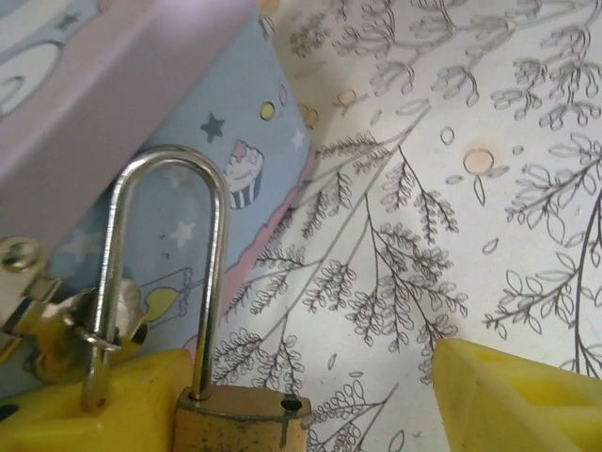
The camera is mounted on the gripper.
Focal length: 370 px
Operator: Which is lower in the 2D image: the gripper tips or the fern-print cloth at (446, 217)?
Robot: In the 2D image, the gripper tips appear lower than the fern-print cloth at (446, 217).
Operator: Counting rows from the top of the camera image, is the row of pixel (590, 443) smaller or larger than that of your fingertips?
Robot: The row number is larger for pixel (590, 443).
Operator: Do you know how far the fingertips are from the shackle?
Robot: I'd put it at 5.0cm.
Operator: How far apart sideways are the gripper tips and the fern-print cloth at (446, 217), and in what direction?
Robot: Around 4.2cm right.
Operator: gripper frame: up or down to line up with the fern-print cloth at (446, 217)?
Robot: Move the gripper up.
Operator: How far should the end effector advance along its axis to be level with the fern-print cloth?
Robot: 3.5cm more.
